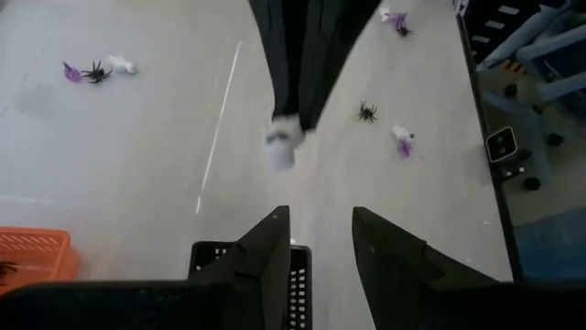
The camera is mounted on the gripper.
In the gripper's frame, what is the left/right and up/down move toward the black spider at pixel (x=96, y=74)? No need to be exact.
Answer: That's 10 inches to the left and 2 inches up.
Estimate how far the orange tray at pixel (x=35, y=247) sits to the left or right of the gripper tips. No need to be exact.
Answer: Close to 10 inches to the left.
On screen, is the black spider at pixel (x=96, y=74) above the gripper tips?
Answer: Yes.
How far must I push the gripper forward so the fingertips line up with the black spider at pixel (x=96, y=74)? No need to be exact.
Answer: Still 12 inches.
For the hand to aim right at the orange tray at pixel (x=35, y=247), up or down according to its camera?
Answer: It has to go down to point at the orange tray at pixel (x=35, y=247).
